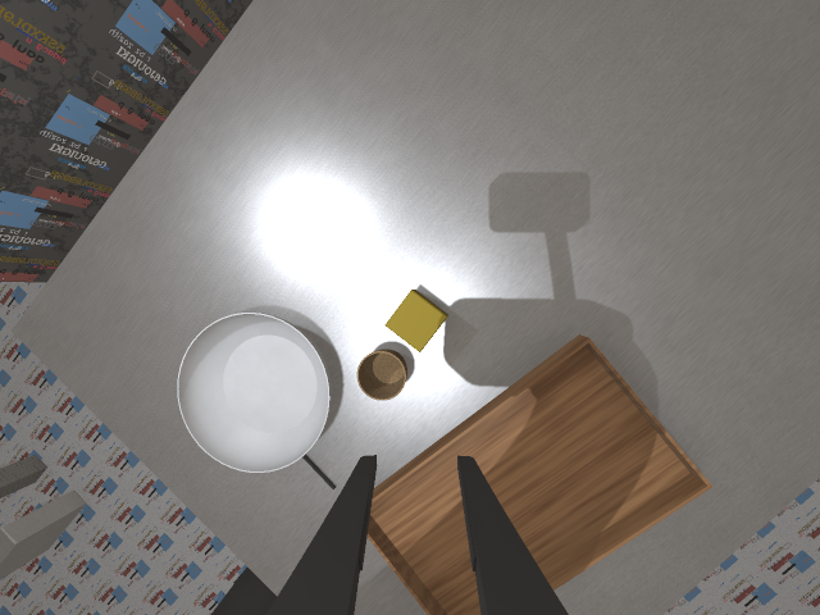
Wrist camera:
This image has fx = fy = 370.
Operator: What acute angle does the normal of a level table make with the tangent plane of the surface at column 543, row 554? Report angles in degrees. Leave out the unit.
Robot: 90
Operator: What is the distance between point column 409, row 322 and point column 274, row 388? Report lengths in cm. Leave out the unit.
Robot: 19
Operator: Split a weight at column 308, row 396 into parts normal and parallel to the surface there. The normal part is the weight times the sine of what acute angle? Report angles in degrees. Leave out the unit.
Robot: 89
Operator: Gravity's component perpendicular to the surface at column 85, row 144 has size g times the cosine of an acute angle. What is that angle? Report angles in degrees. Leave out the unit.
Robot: 90
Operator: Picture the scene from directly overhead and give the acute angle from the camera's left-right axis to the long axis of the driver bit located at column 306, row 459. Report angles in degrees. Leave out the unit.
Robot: 45
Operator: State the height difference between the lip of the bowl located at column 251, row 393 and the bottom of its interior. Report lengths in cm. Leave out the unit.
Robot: 4
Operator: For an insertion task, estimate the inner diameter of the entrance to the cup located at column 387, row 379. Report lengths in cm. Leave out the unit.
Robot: 5
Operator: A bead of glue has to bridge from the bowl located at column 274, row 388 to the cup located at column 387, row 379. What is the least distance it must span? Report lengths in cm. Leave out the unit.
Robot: 3
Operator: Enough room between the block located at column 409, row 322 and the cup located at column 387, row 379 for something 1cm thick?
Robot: yes
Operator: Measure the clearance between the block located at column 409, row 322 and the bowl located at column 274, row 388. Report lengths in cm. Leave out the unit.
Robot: 8
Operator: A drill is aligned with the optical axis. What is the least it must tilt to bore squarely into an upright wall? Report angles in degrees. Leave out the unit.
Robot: 83
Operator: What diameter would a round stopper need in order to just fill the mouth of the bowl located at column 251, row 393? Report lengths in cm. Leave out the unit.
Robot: 18
